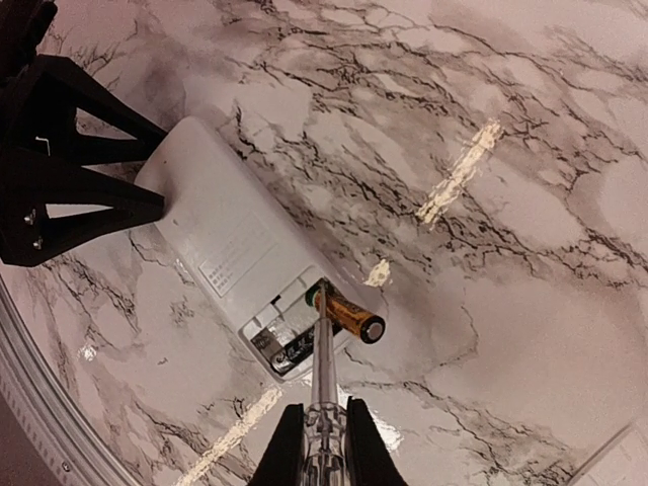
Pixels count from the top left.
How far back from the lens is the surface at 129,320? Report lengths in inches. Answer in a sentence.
The camera sees the surface at 129,320 at a depth of 7.4 inches.
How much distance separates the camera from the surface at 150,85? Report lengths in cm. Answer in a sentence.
The distance from the camera to the surface at 150,85 is 18.6 centimetres.
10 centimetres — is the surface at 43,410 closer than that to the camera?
nope
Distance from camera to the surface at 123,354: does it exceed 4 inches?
yep
